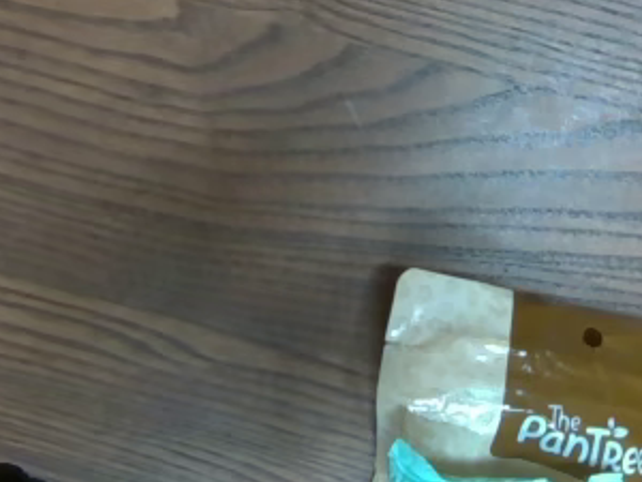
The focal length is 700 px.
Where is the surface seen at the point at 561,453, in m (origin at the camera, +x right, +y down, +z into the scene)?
(0.084, 0.074, 0.234)

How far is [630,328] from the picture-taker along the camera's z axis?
10.13 inches

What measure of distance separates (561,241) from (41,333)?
0.695 feet

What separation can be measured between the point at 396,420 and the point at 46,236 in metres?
0.16

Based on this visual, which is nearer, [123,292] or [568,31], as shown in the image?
[568,31]

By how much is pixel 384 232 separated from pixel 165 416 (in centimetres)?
11.7

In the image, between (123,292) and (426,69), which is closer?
(426,69)

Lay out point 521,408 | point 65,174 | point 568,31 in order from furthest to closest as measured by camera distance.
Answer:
point 65,174 > point 568,31 > point 521,408

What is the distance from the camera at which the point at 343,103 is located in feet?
0.88

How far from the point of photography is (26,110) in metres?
0.28

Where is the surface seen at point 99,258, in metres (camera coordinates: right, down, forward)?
(-0.087, 0.007, 0.283)

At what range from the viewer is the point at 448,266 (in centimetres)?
27.1

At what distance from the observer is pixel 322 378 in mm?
281

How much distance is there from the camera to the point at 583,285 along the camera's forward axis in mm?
267

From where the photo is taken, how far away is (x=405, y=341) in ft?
0.81

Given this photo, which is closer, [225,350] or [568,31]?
[568,31]

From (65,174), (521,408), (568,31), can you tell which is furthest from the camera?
(65,174)

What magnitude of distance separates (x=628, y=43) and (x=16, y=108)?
0.773 ft

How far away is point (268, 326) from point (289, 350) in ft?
0.04

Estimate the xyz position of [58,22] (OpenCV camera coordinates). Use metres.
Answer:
(-0.099, -0.083, 0.274)

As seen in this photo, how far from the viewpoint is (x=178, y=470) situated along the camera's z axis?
291 millimetres

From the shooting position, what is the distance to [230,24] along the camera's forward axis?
0.880 ft

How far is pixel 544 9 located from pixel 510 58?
22 mm
